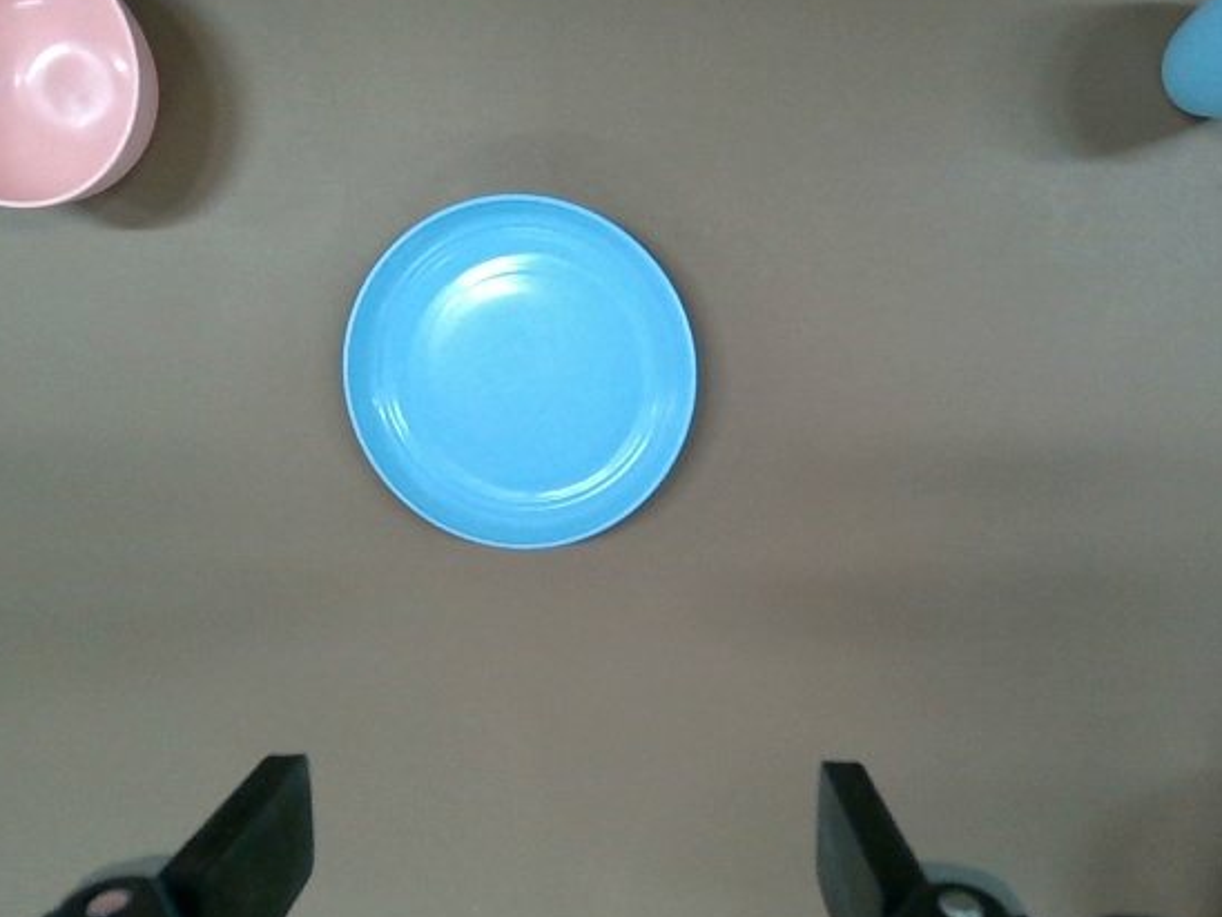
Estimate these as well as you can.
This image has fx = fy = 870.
Is the blue plate seen at (522,373) too wide to grasp if the fingers open to 10 centimetres?
Options: No | Yes
Yes
If you use the pink bowl seen at (18,61) as a reference, is the blue plate seen at (522,373) on the left or the right in the photo?
Options: left | right
right
can you tell me if the blue plate seen at (522,373) is down or up from the pink bowl seen at (18,61) in the picture?
Options: up | down
down
